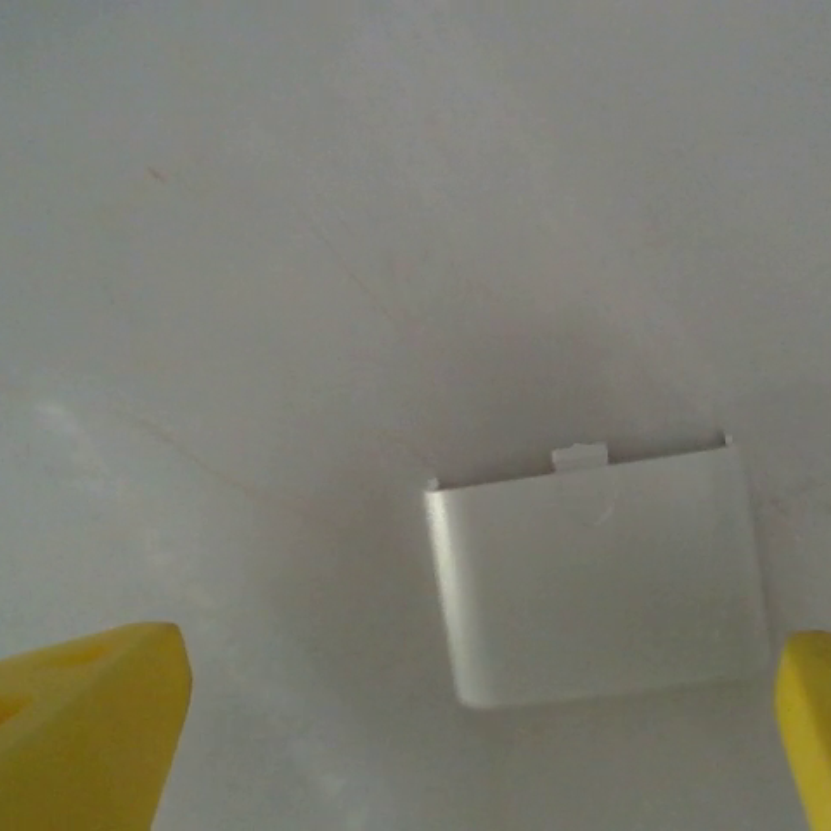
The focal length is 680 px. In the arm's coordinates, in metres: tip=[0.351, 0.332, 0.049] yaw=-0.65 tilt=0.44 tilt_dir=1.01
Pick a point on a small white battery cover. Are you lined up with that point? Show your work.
Small white battery cover: at (599, 573)
Where the gripper would land: (488, 596)
Offset right in the picture: about 0.021 m
Offset up in the picture: about 0.004 m
Picture right, in the arm's axes = (cos(yaw), sin(yaw)) = (cos(-0.65), sin(-0.65)) = (0.796, -0.605)
Picture up, in the arm's axes = (-sin(yaw), cos(yaw)) = (0.605, 0.796)
Move = offset right * picture right + offset up * picture up = 0.021 * (0.796, -0.605) + 0.004 * (0.605, 0.796) = (0.019, -0.010) m
New position = tip + move = (0.351, 0.332) + (0.019, -0.010) = (0.370, 0.322) m
Length of the move = sqrt(0.019^2 + (-0.010)^2) = 0.021 m
Lined up (within 0.02 m)? 0.021 >= 0.02, so no
